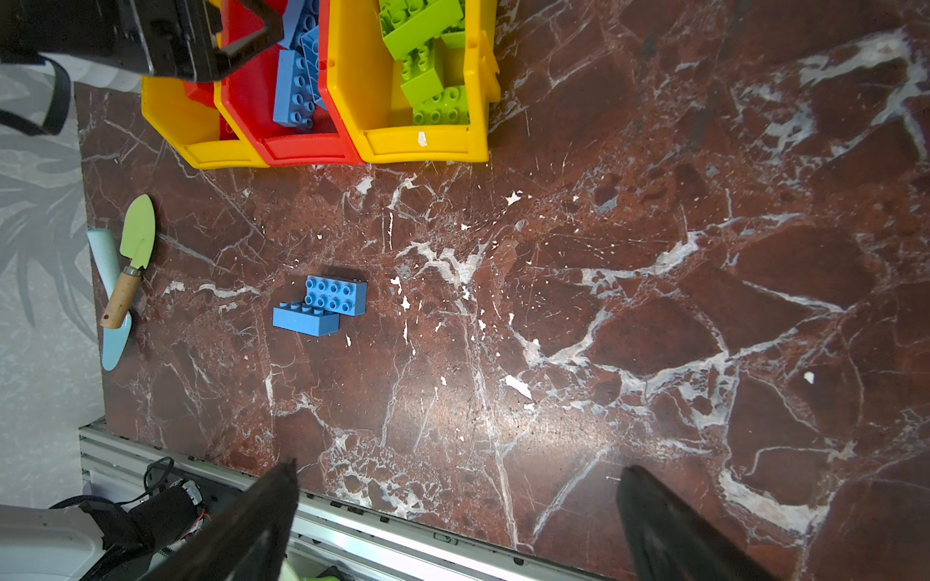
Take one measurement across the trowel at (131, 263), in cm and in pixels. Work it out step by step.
True size ≈ 18.9 cm
Edges: (115, 329), (148, 195)
Apparent size = √((148 − 115)² + (329 − 195)²) = 138 px
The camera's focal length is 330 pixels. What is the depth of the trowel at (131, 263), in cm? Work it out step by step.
Distance from the camera = focal length × true size ÷ apparent size = 330 × 18.9 ÷ 138 = 45.2 cm
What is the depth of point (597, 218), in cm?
26.7
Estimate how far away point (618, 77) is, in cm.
25.4
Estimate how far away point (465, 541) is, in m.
0.336
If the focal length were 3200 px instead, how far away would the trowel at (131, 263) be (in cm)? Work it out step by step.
Distance from the camera = focal length × true size ÷ apparent size = 3200 × 18.9 ÷ 138 = 438.3 cm
